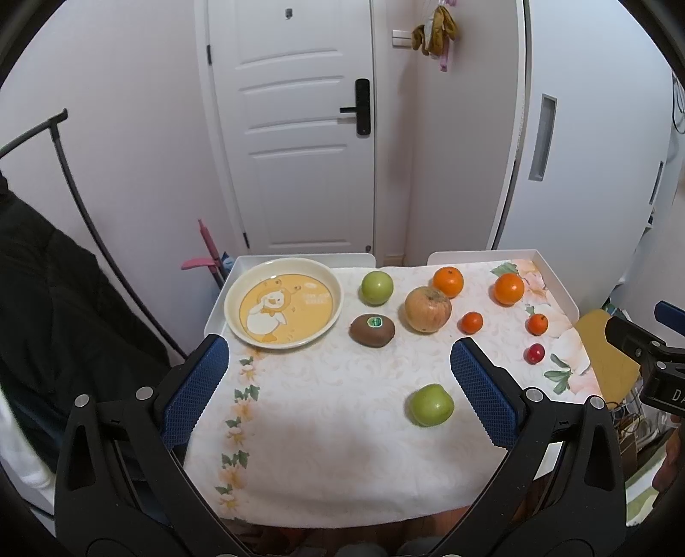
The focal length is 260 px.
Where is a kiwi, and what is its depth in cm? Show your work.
Pixel: (372, 329)
Opposite edges: (350, 325), (394, 335)
Size in the image = √((394 − 350)² + (335 − 325)²) = 45 px
True size ≈ 6.4 cm
Depth = focal length × true size / size in the image = 260 × 6.4 / 45 = 37.0 cm
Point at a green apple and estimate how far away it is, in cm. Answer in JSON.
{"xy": [431, 405], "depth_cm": 25.3}
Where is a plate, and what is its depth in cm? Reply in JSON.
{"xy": [279, 306], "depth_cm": 43.4}
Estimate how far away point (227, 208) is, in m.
1.347
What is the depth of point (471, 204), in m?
0.635
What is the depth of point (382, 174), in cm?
124.8
